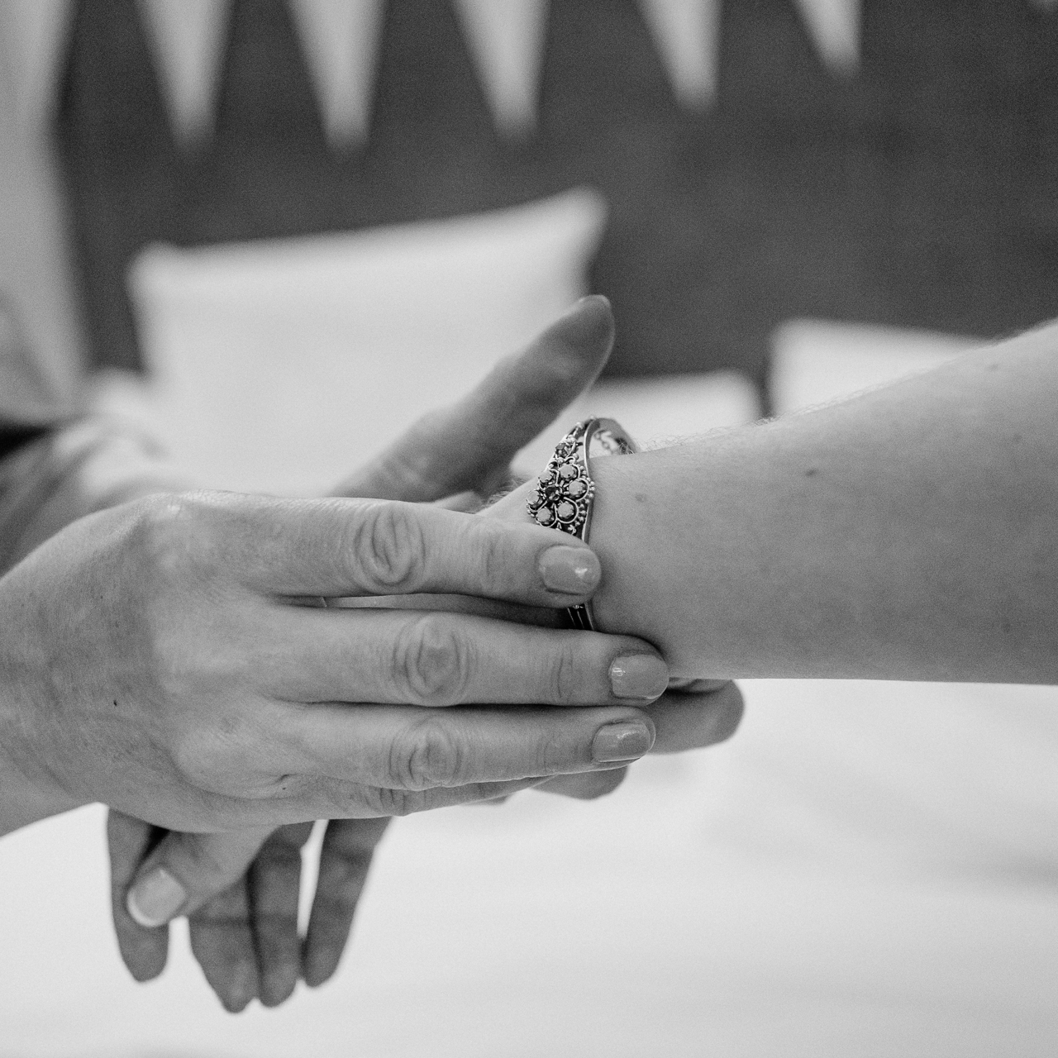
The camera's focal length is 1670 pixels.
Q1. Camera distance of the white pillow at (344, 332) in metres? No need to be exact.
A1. 1.7m

